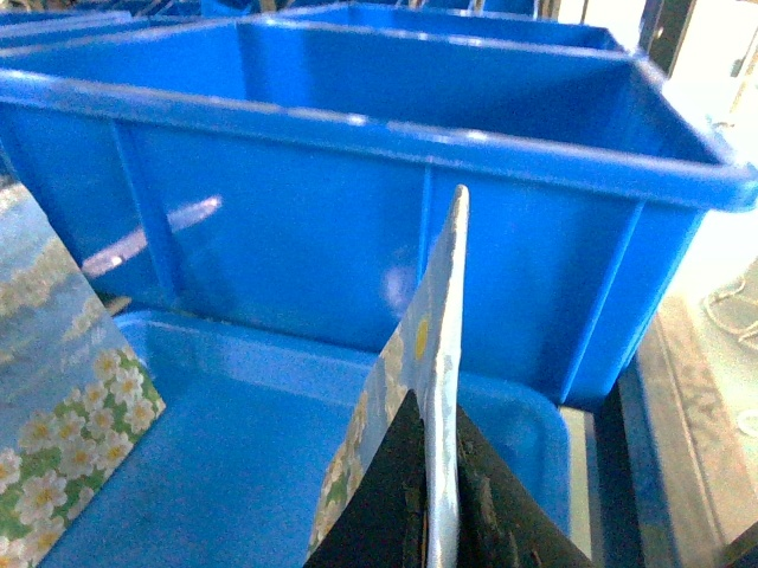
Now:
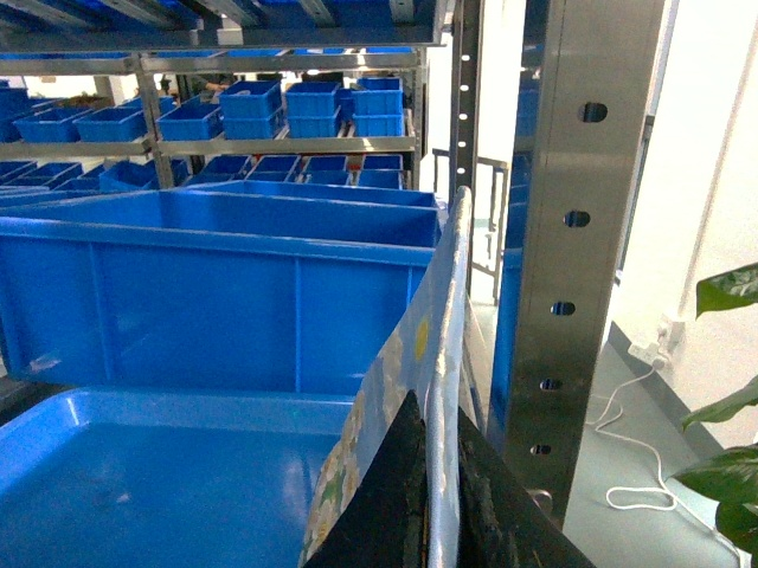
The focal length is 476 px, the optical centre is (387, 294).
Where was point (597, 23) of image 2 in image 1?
out of view
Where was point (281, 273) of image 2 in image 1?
[397, 190]
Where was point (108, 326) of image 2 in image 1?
[156, 238]
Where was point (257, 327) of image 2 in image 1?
[356, 265]
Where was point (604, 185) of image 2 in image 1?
out of view
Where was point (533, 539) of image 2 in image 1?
on the gripper
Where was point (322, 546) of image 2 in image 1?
on the gripper
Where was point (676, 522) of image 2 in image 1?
out of view
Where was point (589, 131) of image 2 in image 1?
out of view
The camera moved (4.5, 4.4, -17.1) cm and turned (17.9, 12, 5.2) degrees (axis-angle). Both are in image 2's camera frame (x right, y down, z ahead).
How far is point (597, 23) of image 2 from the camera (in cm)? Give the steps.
In image 1: out of view, so can't triangulate
Depth: about 19.4 cm
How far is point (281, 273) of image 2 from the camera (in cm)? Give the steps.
In image 1: (397, 190)
Lens distortion: small
Without the rotation = (397, 190) rotated by (-17.9, -12, -5.2) degrees = (294, 344)
Shift in y = 344 - 273 = 71 px
Pixels from centre = 344 - 294 = 50 px
Depth = (focal length * move down - pixels from centre * move ahead) / shift = (476 * 4.4 - 50 * (-17.1)) / 71 = (2094.4 - (-855)) / 71 = 2949.4 / 71 = 41.5 cm
